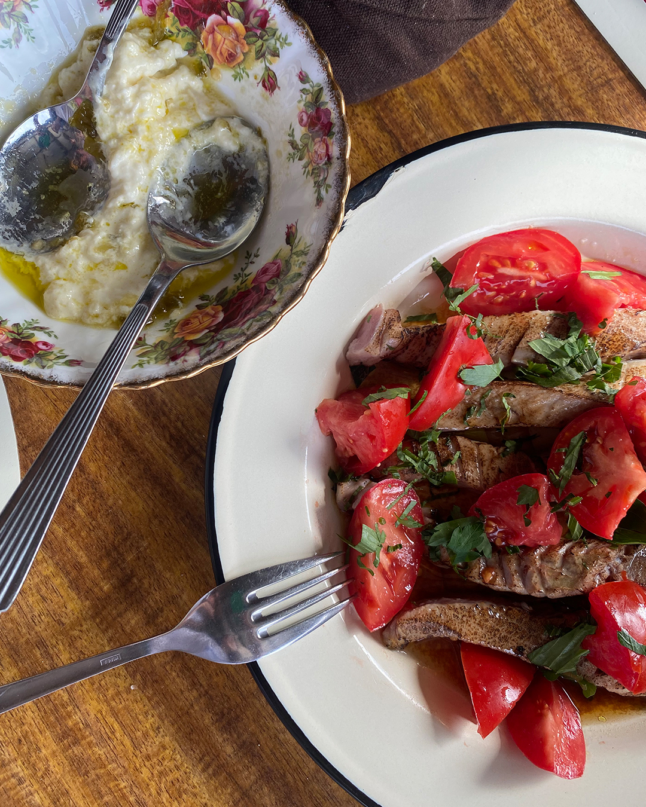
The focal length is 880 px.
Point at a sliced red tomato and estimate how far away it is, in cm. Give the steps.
Pixel: (392, 563)
Endpoints: (375, 629), (393, 479)
Size in the image = sqrt((393 - 375)**2 + (629 - 479)**2) = 151 px
Physical size ~ 5.8 cm
Distance = focal length * physical size / size in the image = 880 * 5.8 / 151 = 33.8 cm
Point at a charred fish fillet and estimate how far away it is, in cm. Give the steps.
Pixel: (486, 629)
Endpoints: (399, 615), (631, 692)
Size in the image = sqrt((631 - 399)**2 + (692 - 615)**2) = 244 px
Physical size ~ 9.6 cm
Distance = focal length * physical size / size in the image = 880 * 9.6 / 244 = 34.6 cm
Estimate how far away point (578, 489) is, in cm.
33.2
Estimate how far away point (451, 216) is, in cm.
34.5
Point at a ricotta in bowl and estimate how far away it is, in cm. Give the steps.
Pixel: (131, 159)
Endpoints: (90, 324), (149, 21)
Size in the image = sqrt((149 - 90)**2 + (324 - 21)**2) = 309 px
Physical size ~ 10.2 cm
Distance = focal length * physical size / size in the image = 880 * 10.2 / 309 = 29.0 cm
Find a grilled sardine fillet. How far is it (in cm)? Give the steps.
Pixel: (465, 468)
Endpoints: (337, 486), (528, 455)
Size in the image = sqrt((528 - 337)**2 + (486 - 455)**2) = 193 px
Physical size ~ 7.7 cm
Distance = focal length * physical size / size in the image = 880 * 7.7 / 193 = 35.1 cm
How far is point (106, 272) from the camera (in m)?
0.292
